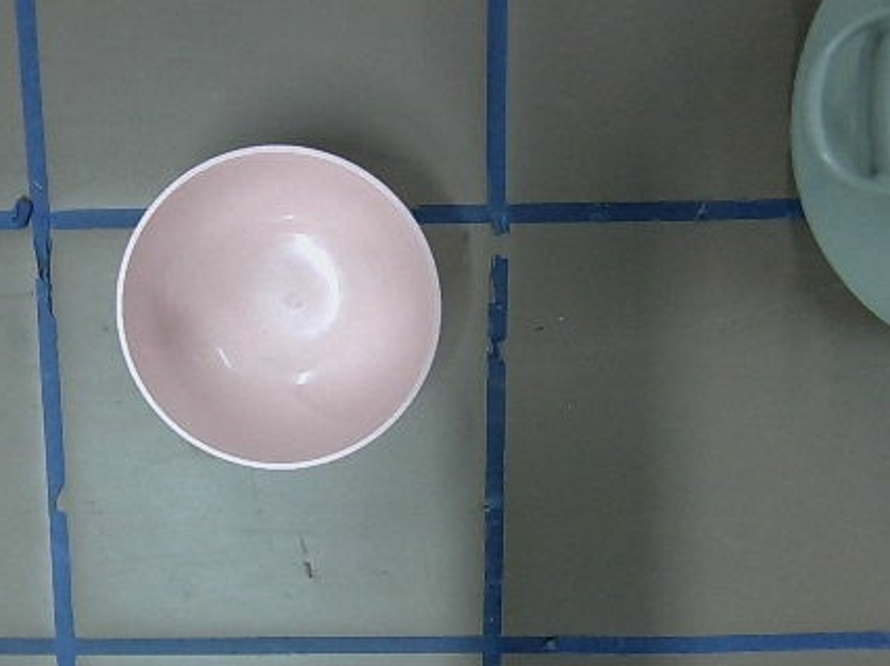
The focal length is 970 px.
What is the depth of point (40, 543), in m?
0.536
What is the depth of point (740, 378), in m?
0.514
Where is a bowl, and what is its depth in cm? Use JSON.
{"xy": [283, 310], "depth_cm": 50.4}
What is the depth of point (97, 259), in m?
0.508
